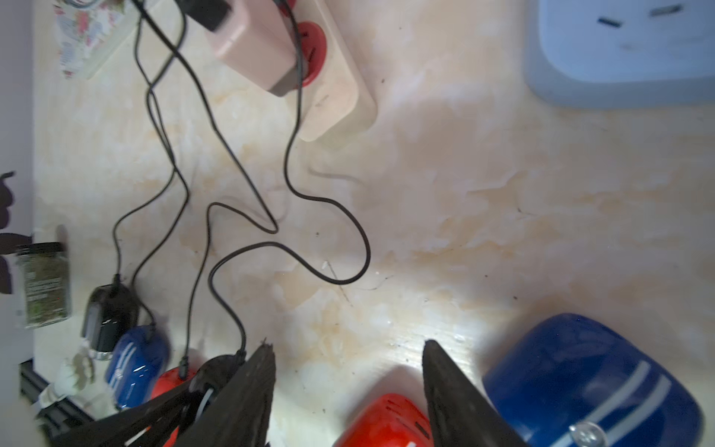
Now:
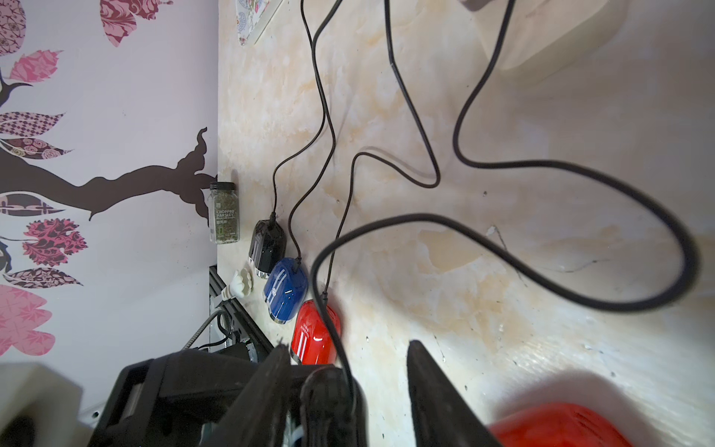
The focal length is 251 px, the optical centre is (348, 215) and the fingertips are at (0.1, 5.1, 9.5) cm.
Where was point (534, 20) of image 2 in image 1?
[320, 109]
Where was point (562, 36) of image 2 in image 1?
[336, 122]
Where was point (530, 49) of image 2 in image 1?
[321, 128]
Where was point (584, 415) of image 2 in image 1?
[392, 400]
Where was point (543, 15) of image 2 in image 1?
[325, 106]
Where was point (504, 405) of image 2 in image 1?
[350, 412]
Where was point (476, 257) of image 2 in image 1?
[317, 289]
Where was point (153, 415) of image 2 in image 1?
out of view
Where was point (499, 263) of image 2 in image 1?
[333, 290]
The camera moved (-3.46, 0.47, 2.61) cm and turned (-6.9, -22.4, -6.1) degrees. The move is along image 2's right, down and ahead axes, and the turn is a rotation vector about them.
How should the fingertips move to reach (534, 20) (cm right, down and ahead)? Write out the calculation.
In image 1: (320, 109)
Lens distortion: small
Corrected for the turn = (320, 109) rotated by (6.9, 22.4, 6.1) degrees = (436, 68)
Parallax in x = 436 − 534 = -98 px
Pixels from centre = 436 − 348 = 88 px
Depth = (focal length × move right − pixels from centre × move ahead) ÷ parallax = (251 × (-3.46) − 88 × 2.61) ÷ (-98) = (-868.46 − 229.68) ÷ (-98) = -1098.14 ÷ (-98) = 11.2 cm
Right of the camera ≈ 8.4 cm
Down from the camera ≈ -8.1 cm
Offset = (right, down, depth) − fingertips = (8.4, -8.1, 11.2) − (0.1, 5.1, 9.5) = (8.3, -13.2, 1.7) cm
If I closed now, would that point be between the fingertips? no
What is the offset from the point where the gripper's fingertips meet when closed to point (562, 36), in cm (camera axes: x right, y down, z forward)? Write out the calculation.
In image 1: (336, 122)
Lens distortion: small
Corrected for the turn = (336, 122) rotated by (6.9, 22.4, 6.1) degrees = (453, 82)
Parallax in x = 453 − 562 = -109 px
Pixels from centre = 453 − 348 = 105 px
Depth = (focal length × move right − pixels from centre × move ahead) ÷ parallax = (251 × (-3.46) − 105 × 2.61) ÷ (-109) = (-868.46 − 274.05) ÷ (-109) = -1142.51 ÷ (-109) = 10.5 cm
Right of the camera ≈ 9.0 cm
Down from the camera ≈ -7.0 cm
Offset = (right, down, depth) − fingertips = (9.0, -7.0, 10.5) − (0.1, 5.1, 9.5) = (8.9, -12.1, 1.0) cm
If I closed now, would that point be between the fingertips? no
